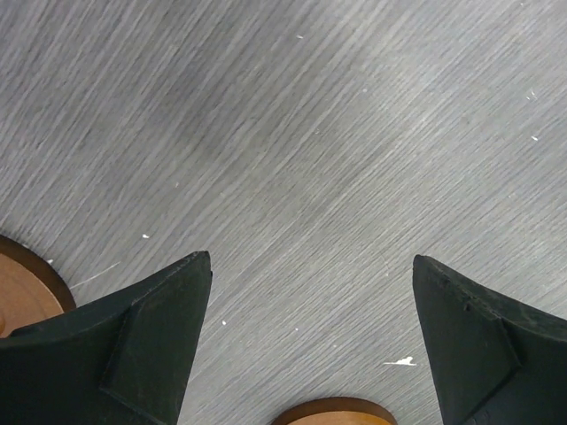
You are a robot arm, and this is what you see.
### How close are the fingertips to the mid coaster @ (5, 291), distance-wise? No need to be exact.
Roughly 18cm.

